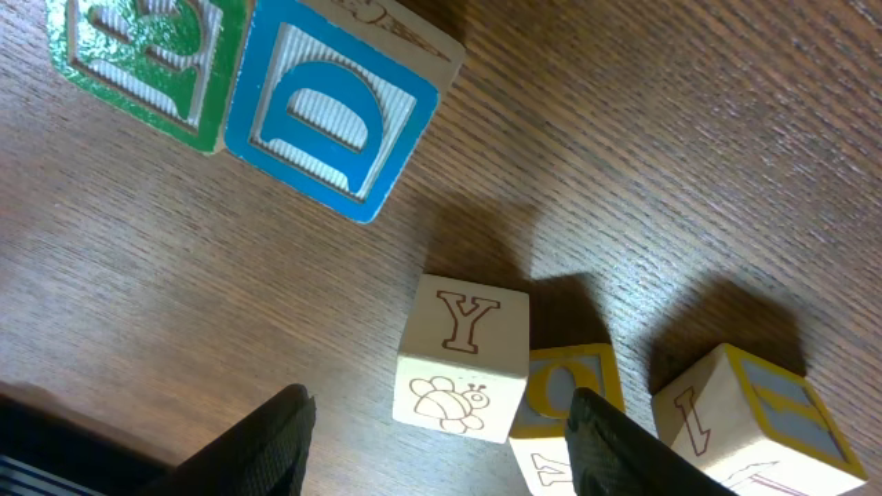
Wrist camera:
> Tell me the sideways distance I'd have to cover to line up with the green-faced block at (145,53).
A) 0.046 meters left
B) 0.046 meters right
A) 0.046 meters left
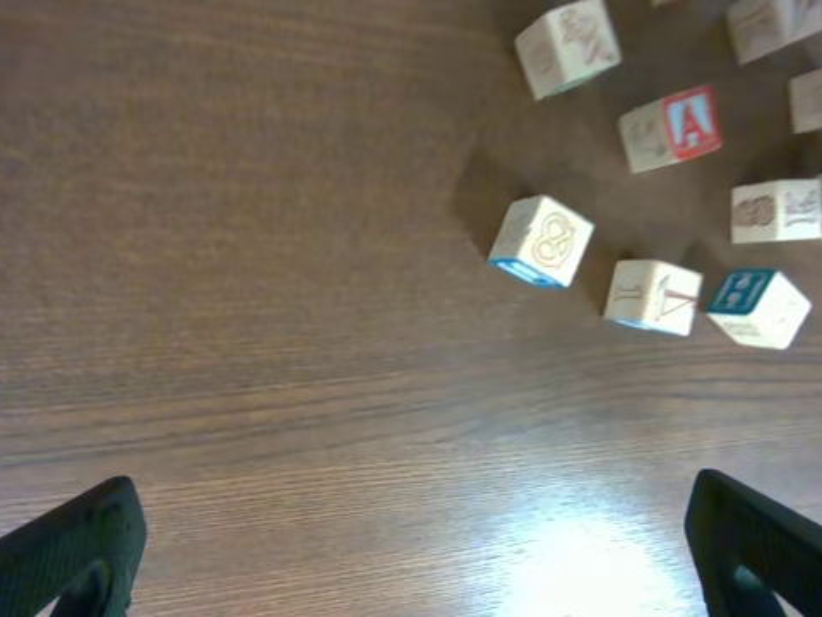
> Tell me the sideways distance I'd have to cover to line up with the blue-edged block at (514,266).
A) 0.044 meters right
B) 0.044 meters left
A) 0.044 meters right
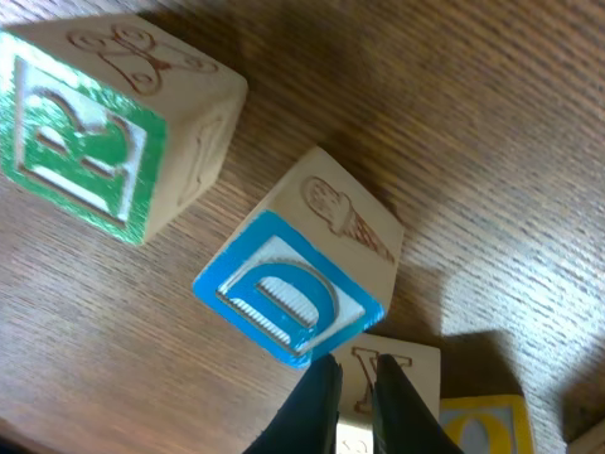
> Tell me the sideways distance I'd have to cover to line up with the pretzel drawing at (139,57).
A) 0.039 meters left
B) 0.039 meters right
A) 0.039 meters left
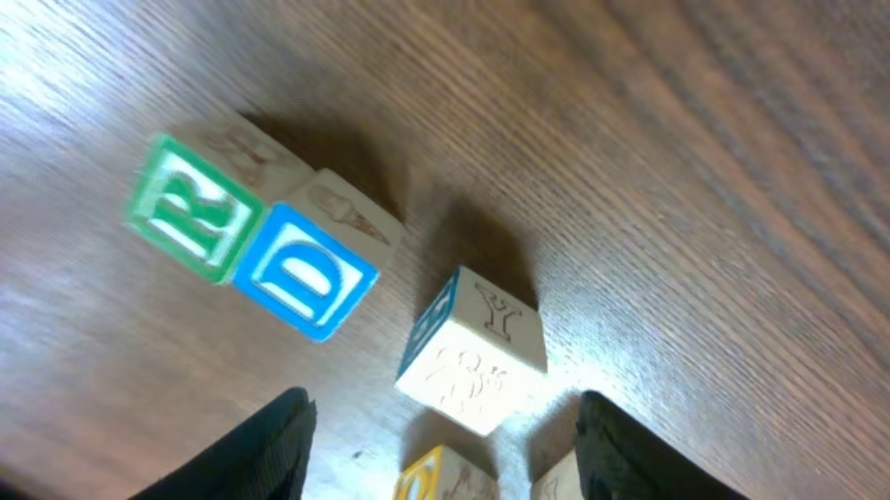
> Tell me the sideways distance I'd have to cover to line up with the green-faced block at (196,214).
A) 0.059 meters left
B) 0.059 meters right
A) 0.059 meters left
